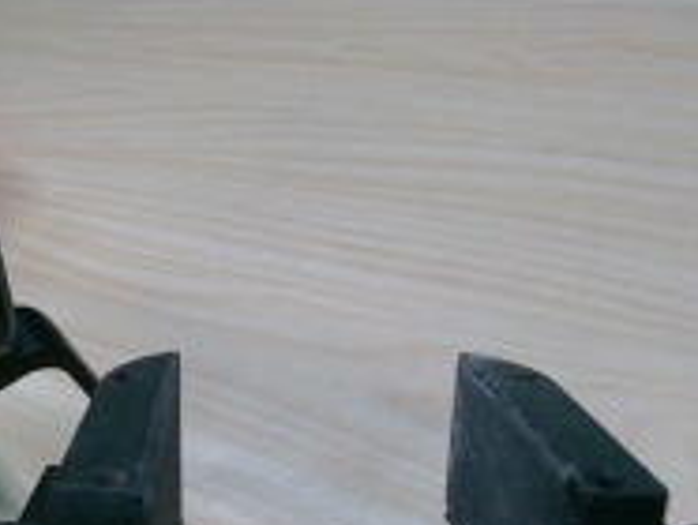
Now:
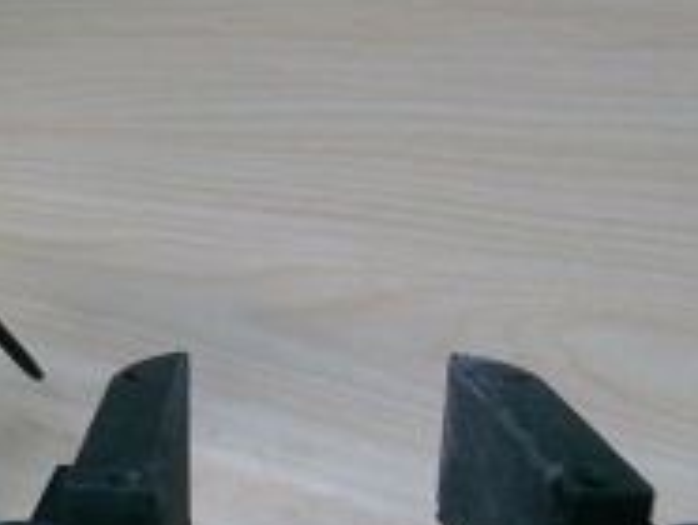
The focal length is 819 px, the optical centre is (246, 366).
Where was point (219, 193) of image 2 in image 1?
[346, 248]
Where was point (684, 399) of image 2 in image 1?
out of view
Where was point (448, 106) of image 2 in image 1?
[605, 163]
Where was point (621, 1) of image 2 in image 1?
out of view
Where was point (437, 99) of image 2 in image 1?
[591, 154]
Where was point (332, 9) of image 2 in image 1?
[465, 40]
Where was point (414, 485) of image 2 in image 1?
out of view
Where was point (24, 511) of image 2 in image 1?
out of view
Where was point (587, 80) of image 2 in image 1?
out of view
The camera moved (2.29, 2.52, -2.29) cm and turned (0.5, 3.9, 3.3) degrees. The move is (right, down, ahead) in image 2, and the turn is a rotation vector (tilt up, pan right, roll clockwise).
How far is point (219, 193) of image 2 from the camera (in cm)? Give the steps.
Same point in image 1: (346, 248)
Lens distortion: small
Corrected for the turn = (346, 248) rotated by (-0.5, -3.9, -3.3) degrees = (283, 252)
Parallax in x = 283 − 219 = 64 px
Pixels from centre = 283 − 246 = 37 px
Depth = (focal length × move right − pixels from centre × move ahead) ÷ parallax = (819 × 2.29 − 37 × (-2.29)) ÷ 64 = (1875.51 − (-84.73)) ÷ 64 = 1960.24 ÷ 64 = 30.6 cm
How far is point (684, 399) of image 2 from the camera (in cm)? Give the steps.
Same point in image 1: out of view, so can't triangulate
Estimated depth ≈ 19.8 cm
